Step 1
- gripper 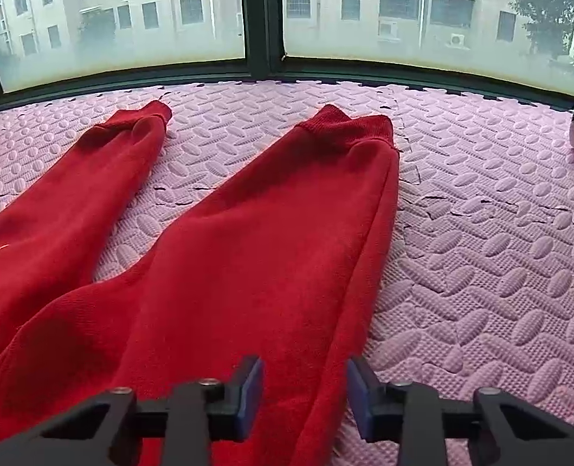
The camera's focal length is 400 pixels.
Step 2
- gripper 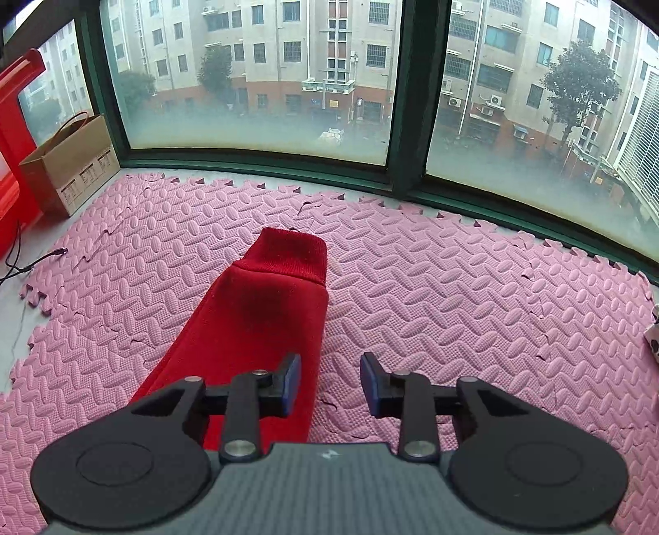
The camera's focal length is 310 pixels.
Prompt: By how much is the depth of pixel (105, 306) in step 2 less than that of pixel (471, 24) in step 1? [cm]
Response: 20.8 centimetres

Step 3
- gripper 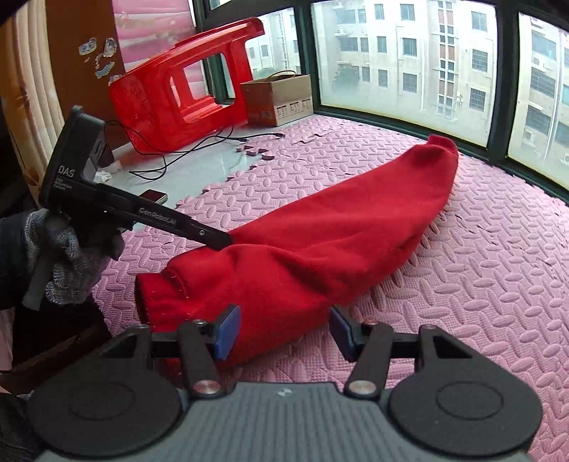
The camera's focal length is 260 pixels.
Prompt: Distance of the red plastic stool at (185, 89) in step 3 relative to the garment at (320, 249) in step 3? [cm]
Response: approximately 103.4 centimetres

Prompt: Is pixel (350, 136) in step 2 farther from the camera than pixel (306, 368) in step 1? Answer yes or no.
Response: yes

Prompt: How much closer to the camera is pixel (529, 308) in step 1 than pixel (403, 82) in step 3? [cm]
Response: 35.2 centimetres

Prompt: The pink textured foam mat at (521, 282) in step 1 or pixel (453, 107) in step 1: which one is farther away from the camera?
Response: pixel (453, 107) in step 1

